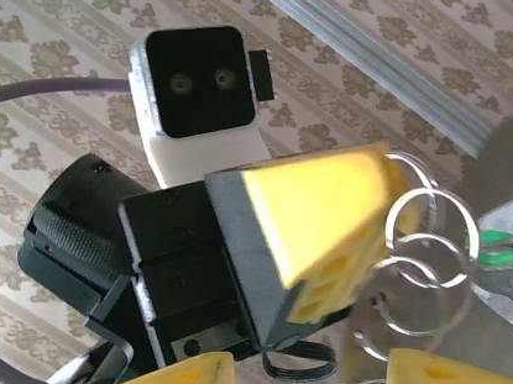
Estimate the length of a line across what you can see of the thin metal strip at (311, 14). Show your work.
Real size ≈ 4.9 cm
Endpoints: (304, 25), (322, 1)
Apparent size = √((322 - 304)² + (25 - 1)²) = 30 px
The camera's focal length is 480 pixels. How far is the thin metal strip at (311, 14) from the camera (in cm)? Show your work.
Depth = focal length × real size / apparent size = 480 × 4.9 / 30 = 78.4 cm
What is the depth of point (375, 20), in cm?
78.4
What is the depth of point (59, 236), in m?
0.235
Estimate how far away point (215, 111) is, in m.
0.192
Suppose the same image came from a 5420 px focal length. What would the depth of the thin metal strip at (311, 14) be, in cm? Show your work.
Depth = focal length × real size / apparent size = 5420 × 4.9 / 30 = 885.3 cm
